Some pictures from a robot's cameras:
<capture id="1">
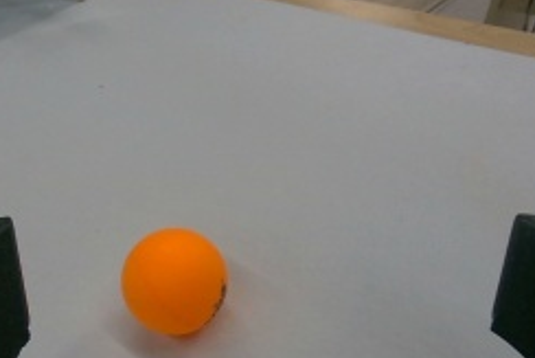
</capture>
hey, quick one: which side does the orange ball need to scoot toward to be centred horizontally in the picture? right
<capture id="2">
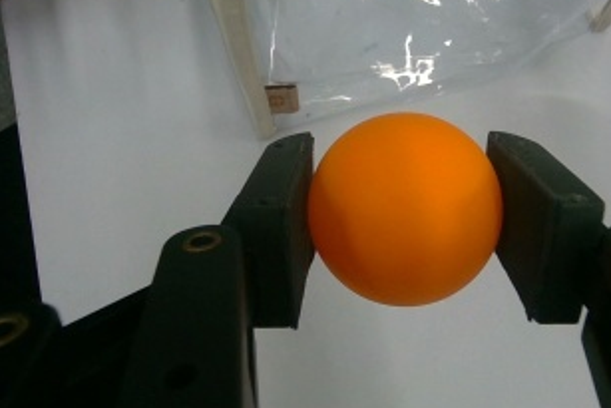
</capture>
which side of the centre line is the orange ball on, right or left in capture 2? right
